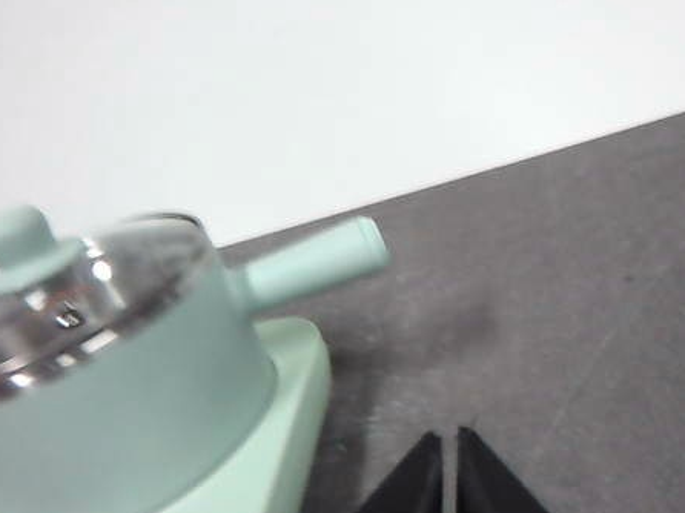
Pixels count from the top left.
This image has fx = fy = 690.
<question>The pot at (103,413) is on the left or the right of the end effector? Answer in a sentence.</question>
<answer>With respect to the fingers, the pot at (103,413) is located on the left.</answer>
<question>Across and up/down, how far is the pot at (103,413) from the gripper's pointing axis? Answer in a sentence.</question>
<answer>Aligning the claw with the pot at (103,413) in the gripper's frame takes 14.5 cm left and 8.4 cm down.</answer>
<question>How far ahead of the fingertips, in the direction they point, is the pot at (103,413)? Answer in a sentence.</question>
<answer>Measured along the approach axis, the fingertips are short of the pot at (103,413) by 15.1 cm.</answer>
